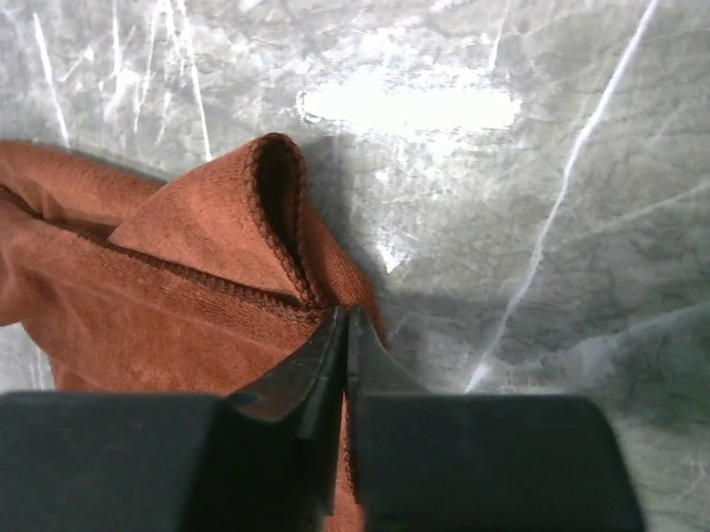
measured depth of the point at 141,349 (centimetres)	22.9
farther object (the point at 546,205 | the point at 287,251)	point at 287,251
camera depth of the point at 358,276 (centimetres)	15.6
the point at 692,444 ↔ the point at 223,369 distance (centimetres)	17.8
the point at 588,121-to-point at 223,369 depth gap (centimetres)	9.0
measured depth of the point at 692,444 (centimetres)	12.2
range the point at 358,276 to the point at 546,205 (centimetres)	6.6
